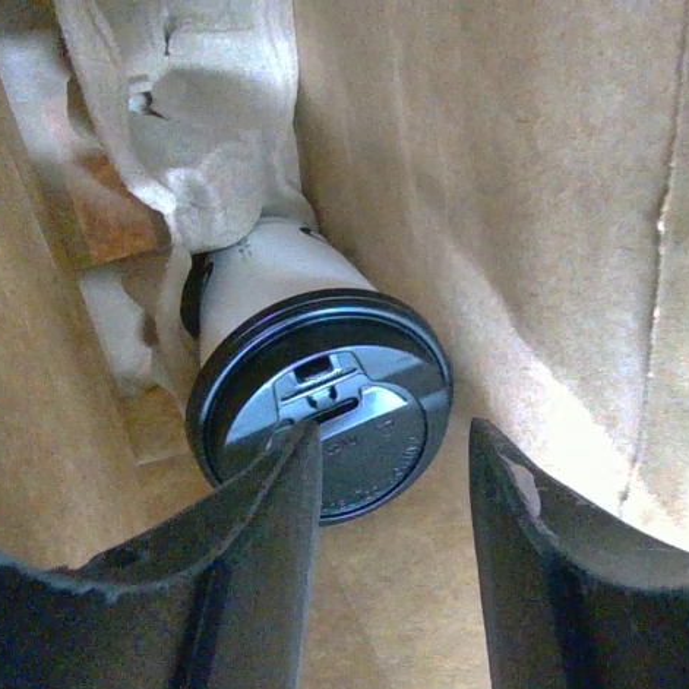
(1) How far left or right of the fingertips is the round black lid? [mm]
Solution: 18 mm to the left
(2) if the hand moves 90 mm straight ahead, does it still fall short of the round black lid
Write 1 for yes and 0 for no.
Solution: 0
